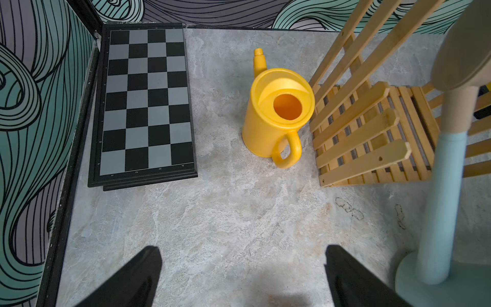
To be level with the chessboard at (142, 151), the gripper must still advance 19.4 centimetres.
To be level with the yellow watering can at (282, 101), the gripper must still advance 20.1 centimetres.
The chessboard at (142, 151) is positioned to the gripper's left.
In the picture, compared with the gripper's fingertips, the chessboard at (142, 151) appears higher.
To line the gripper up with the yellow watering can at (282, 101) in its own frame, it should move 5.9 centimetres right and 4.0 centimetres up.
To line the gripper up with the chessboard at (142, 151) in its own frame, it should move 16.4 centimetres left and 3.4 centimetres down.
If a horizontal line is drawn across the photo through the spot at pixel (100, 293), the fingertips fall above it.
